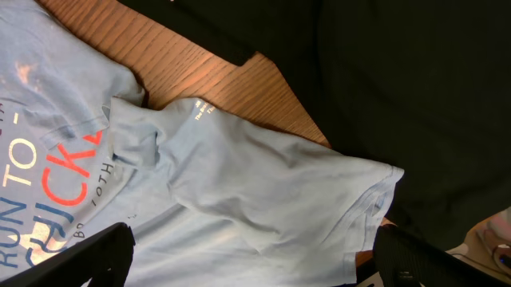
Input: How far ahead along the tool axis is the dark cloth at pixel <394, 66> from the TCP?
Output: 24.2 centimetres.
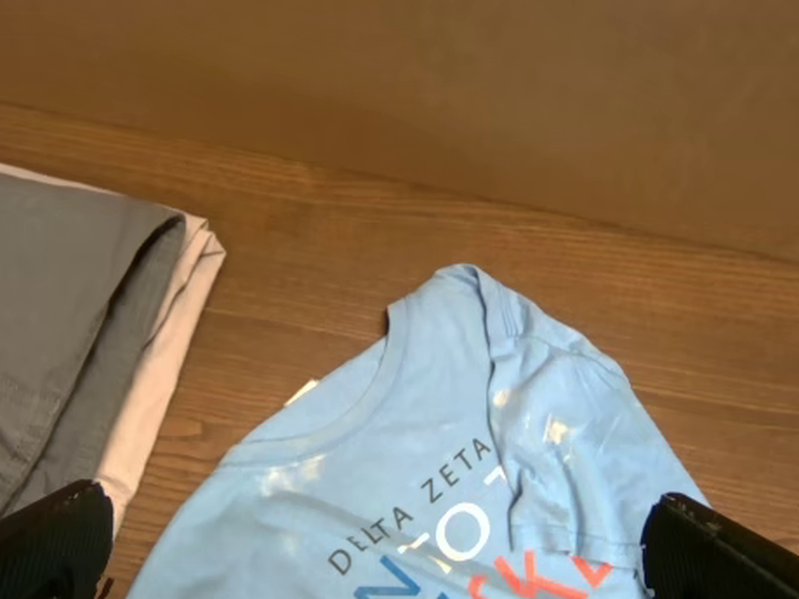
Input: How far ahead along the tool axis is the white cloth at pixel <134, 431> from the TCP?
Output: 23.9 centimetres.
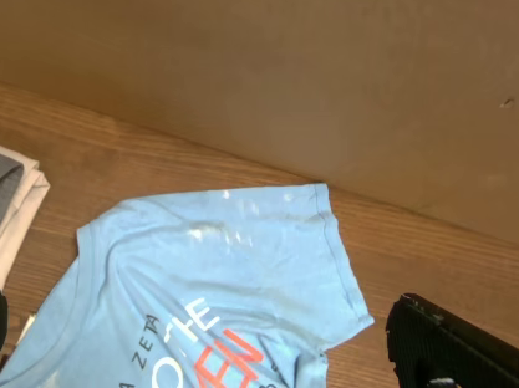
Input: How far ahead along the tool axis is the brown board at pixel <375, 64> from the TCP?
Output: 28.2 centimetres.
